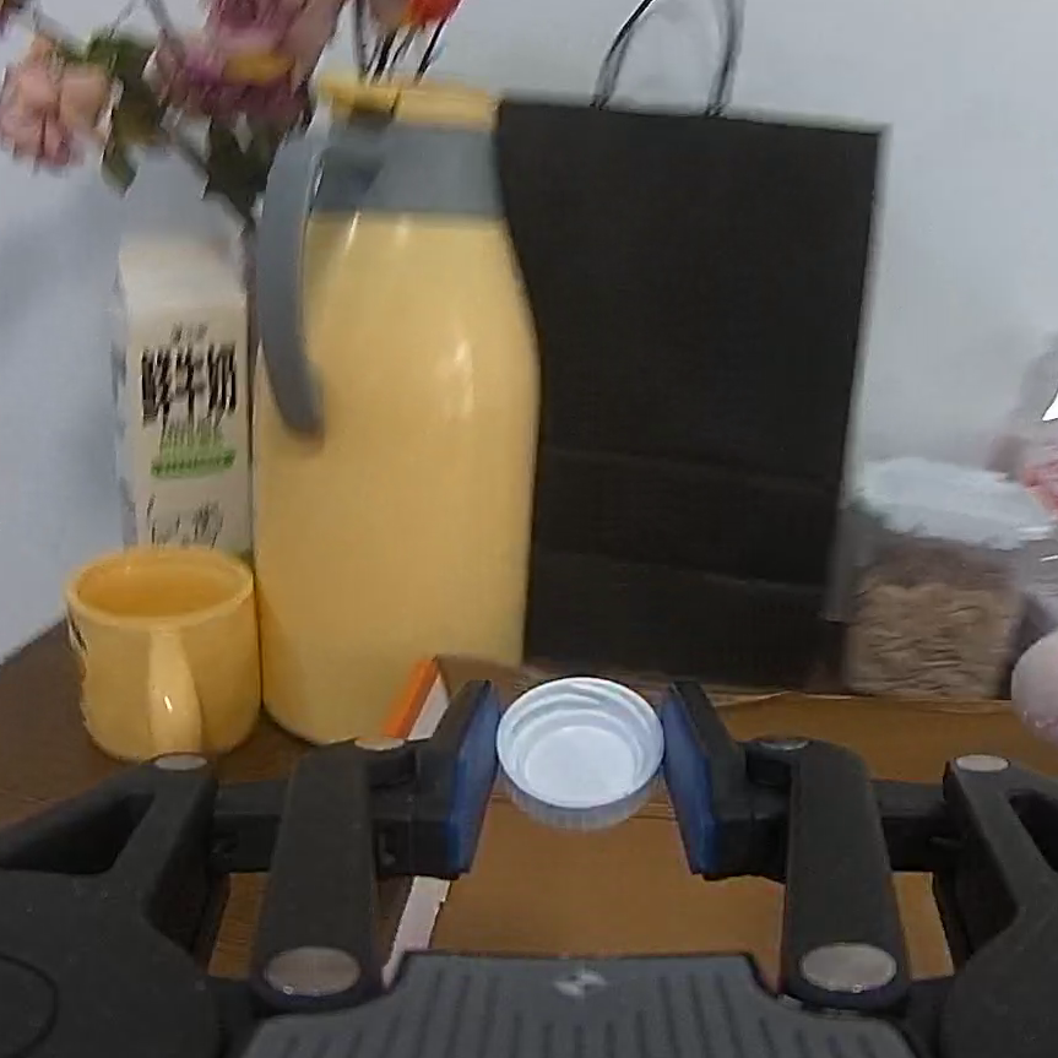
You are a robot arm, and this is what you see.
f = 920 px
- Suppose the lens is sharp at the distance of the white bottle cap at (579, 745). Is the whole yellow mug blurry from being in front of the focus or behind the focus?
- behind the focus
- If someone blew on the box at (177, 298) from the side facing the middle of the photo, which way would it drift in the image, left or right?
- left
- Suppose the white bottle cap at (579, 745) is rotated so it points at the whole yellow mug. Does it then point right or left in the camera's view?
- left
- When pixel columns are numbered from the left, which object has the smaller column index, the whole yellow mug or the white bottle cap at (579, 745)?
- the whole yellow mug
